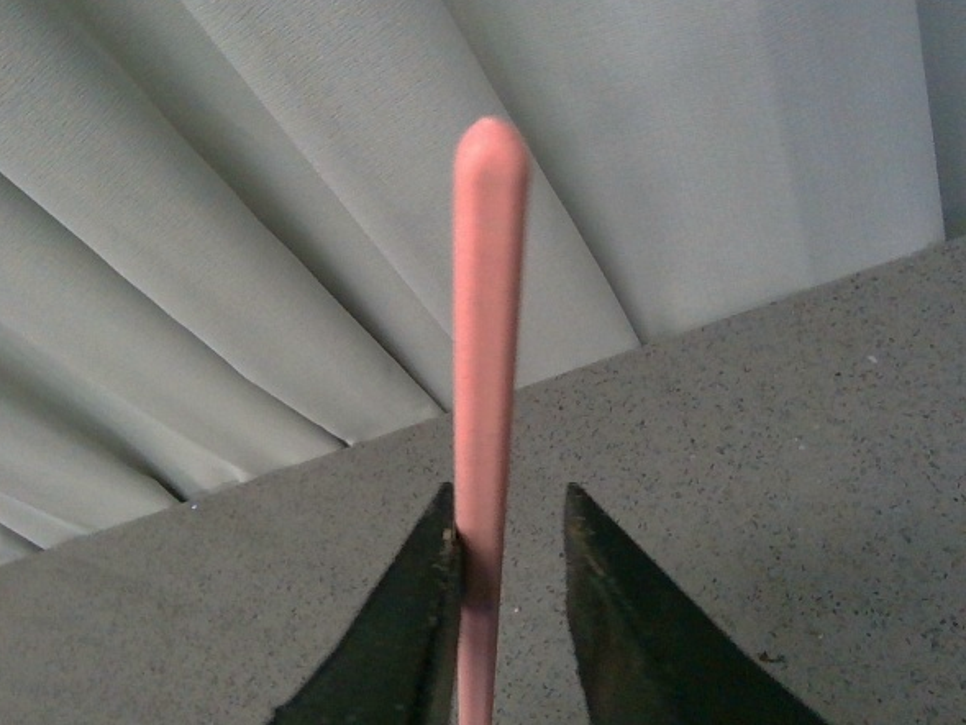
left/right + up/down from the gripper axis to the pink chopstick 0.3 centimeters to the left; 5.2 centimeters up.
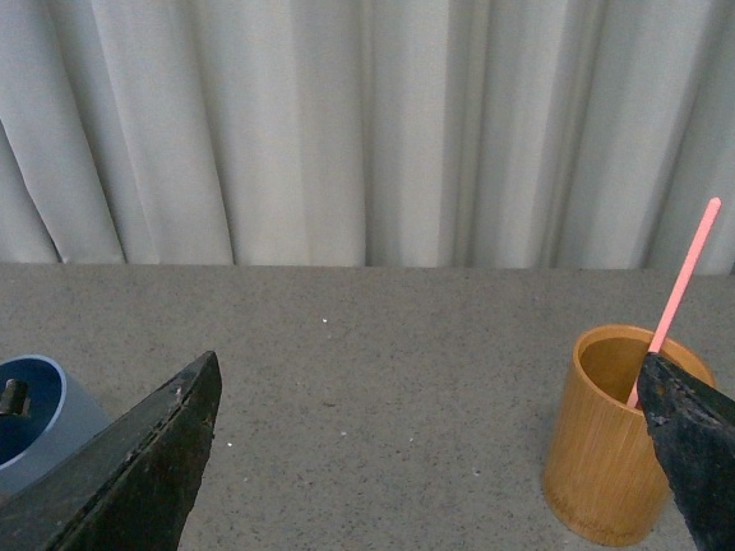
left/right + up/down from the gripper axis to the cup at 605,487 13.6 centimeters to the right; 22.0 centimeters down.
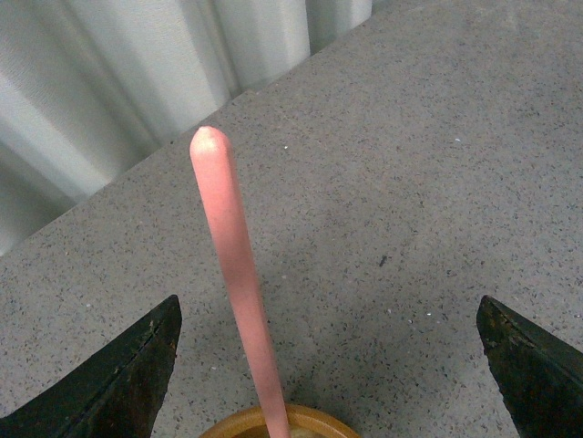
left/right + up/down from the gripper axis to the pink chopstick 2.3 centimeters to the left; 4.7 centimeters up.
